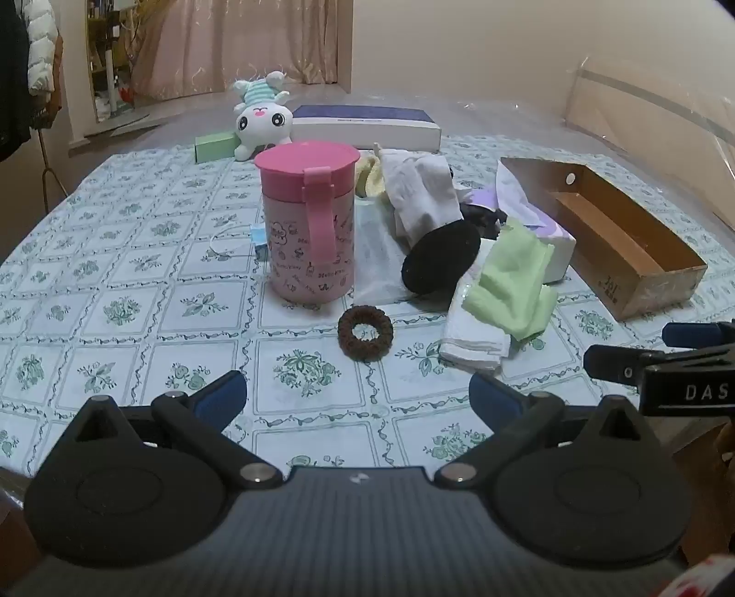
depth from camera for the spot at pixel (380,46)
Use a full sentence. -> The estimated depth of the spot at pixel (380,46) from the camera is 48.2 inches.
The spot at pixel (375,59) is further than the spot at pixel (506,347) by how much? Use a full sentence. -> With the spot at pixel (506,347) set to zero depth, the spot at pixel (375,59) sits at 39.4 inches.
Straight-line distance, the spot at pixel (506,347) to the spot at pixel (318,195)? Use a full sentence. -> The spot at pixel (506,347) and the spot at pixel (318,195) are 7.5 inches apart.
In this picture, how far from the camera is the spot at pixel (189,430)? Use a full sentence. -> The range from the camera to the spot at pixel (189,430) is 2.8 inches.
